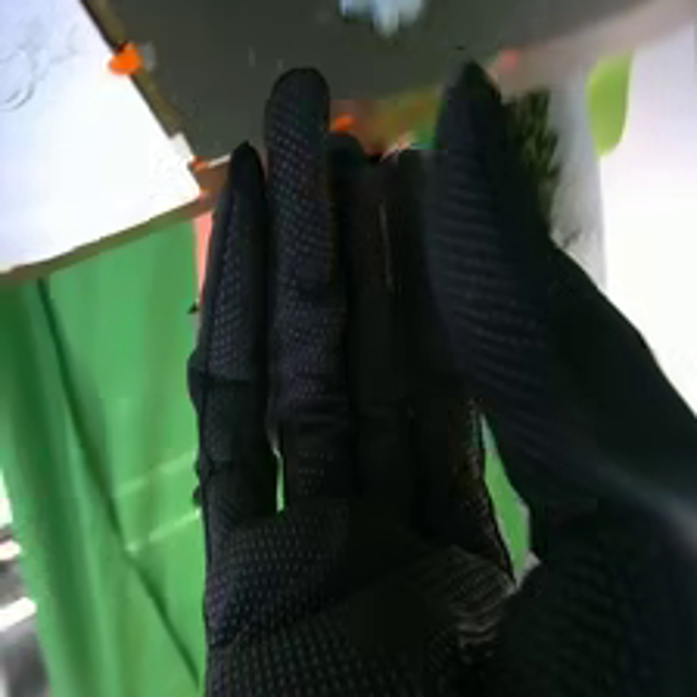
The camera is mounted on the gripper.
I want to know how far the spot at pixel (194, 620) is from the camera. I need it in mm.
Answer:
About 1269mm.
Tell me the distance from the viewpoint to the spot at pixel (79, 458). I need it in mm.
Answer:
About 1164mm.
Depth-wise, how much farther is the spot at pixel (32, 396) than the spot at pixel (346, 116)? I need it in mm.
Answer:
About 852mm.
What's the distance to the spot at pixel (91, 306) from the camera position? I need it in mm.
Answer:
About 1142mm.
